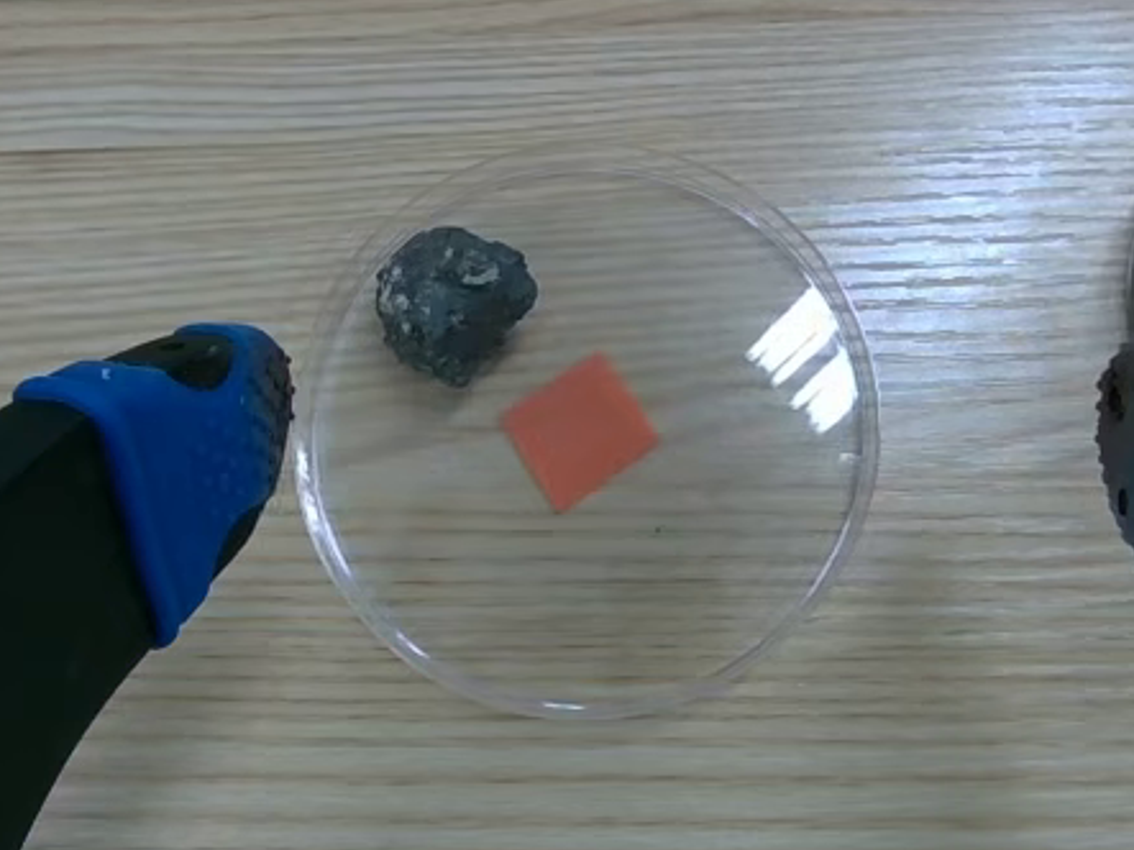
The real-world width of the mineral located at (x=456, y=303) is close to 0.9 inches.
